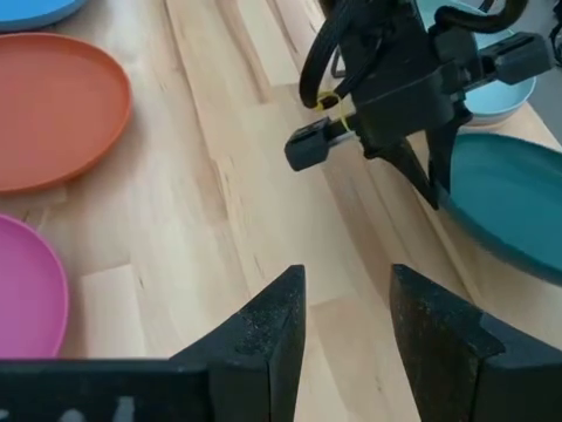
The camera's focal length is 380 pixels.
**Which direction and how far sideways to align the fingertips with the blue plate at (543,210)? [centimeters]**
19.7 to the right

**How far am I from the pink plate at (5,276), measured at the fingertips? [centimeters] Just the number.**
33.9

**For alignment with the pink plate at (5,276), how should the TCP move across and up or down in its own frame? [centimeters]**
27.0 to the left, 10.2 down

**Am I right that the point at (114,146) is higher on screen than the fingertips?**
yes

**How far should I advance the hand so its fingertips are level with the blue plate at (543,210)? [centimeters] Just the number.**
22.8

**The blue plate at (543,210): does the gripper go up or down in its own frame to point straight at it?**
down

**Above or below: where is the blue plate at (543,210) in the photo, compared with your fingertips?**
above

